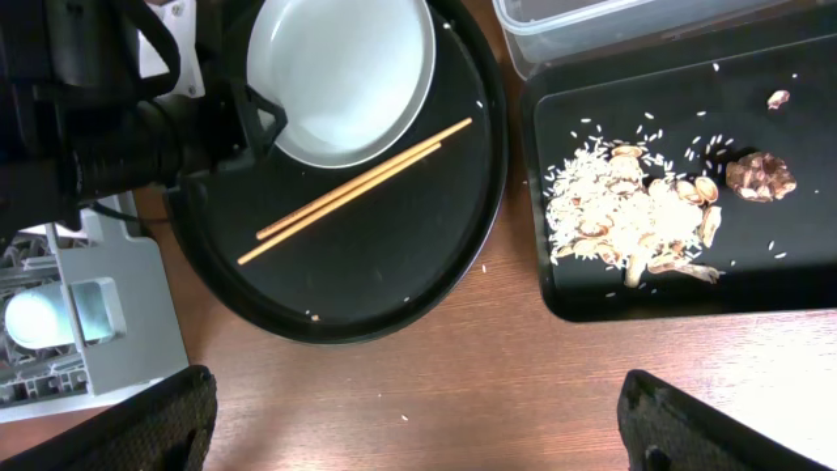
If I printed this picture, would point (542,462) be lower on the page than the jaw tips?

yes

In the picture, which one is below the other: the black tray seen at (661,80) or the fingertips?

the fingertips

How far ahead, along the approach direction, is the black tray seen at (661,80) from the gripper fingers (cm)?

26.6 centimeters

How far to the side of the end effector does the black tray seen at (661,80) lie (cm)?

18.4 centimeters right

